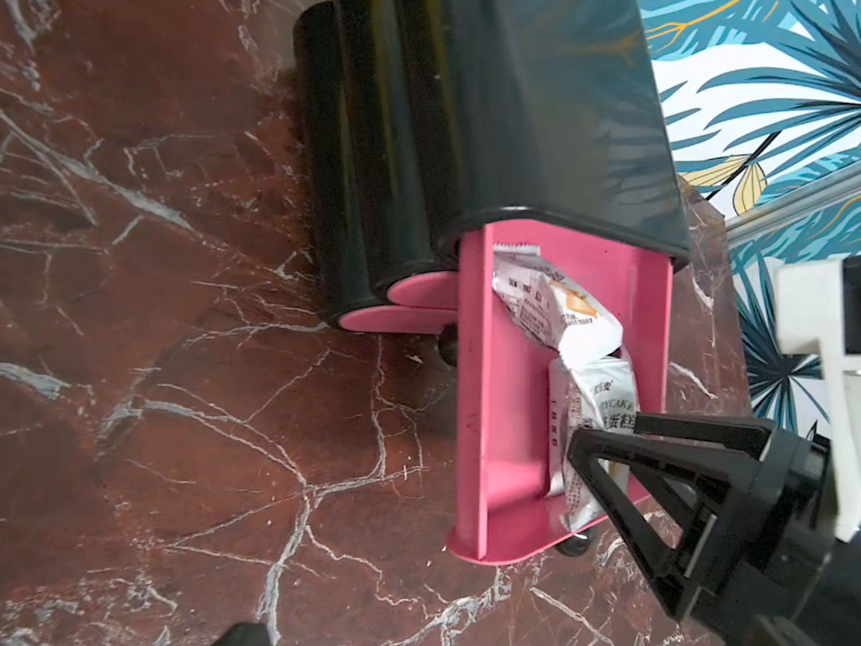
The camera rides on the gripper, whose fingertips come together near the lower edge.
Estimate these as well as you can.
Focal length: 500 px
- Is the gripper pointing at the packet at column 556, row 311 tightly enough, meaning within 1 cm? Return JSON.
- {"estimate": false}
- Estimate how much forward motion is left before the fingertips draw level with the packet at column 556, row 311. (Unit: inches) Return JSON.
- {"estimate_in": 6.5}
